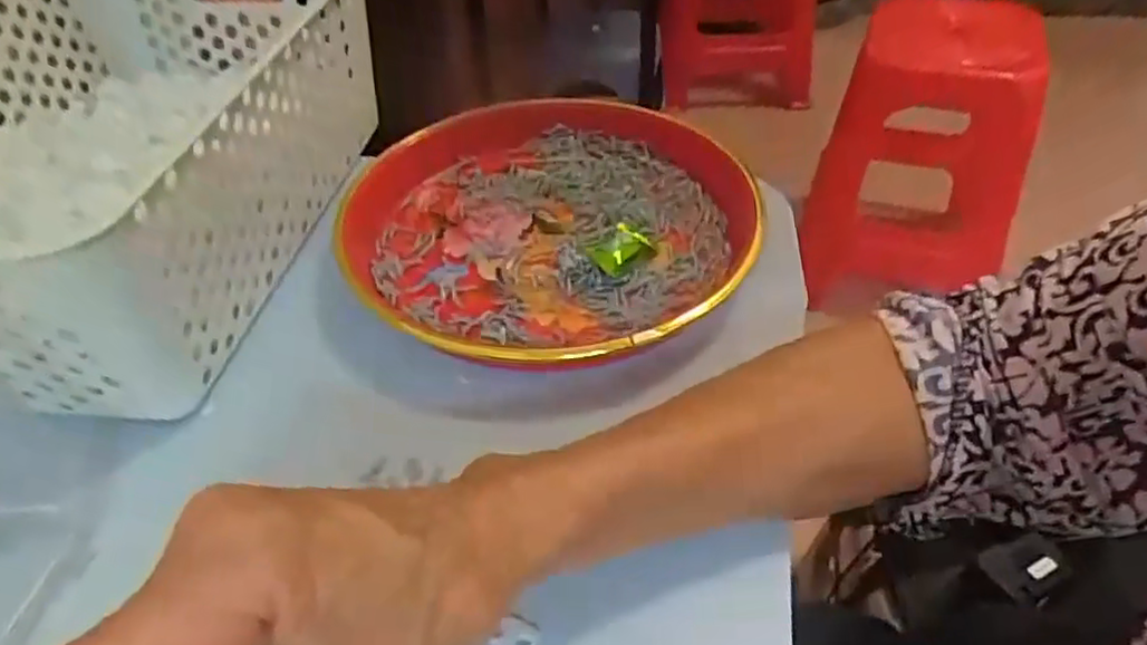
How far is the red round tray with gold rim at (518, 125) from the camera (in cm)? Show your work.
Edges: (333, 226), (764, 226)
Actual size: about 23.3 cm
Size in the image = 764 - 333 = 431 px
Focal length: about 760 px
Depth = focal length * actual size / size in the image = 760 * 23.3 / 431 = 41.1 cm
